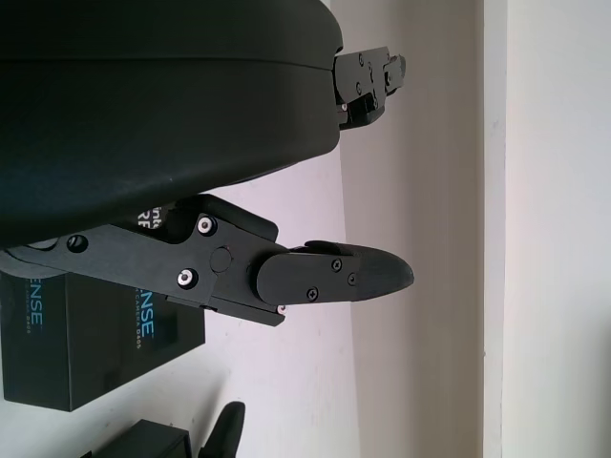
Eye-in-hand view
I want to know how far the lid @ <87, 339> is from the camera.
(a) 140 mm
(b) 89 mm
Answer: a
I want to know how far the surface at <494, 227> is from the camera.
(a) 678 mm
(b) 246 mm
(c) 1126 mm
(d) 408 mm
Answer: d
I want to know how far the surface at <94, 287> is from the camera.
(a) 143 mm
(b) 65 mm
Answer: a
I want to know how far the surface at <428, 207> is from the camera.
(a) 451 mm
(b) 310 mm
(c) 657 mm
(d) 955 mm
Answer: a
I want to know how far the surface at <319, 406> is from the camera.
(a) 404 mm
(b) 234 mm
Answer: a
